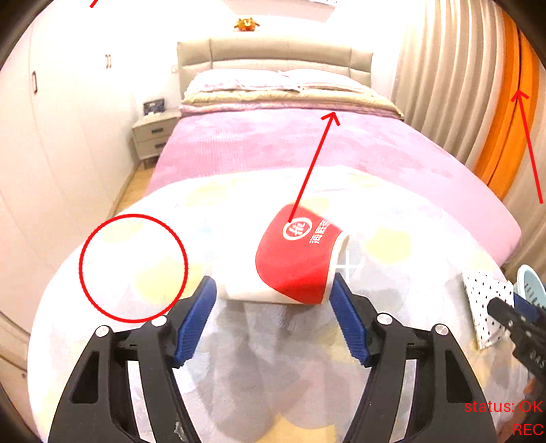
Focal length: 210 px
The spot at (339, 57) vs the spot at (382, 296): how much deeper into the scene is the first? 1.328 m
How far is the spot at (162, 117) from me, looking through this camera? 1.436 m
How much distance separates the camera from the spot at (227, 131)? 0.867 m
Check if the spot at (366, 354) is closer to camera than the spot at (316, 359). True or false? true
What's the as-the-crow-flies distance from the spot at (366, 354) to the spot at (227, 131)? 0.966 m
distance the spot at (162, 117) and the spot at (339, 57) 1.728 m
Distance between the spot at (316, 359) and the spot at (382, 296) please 0.073 m
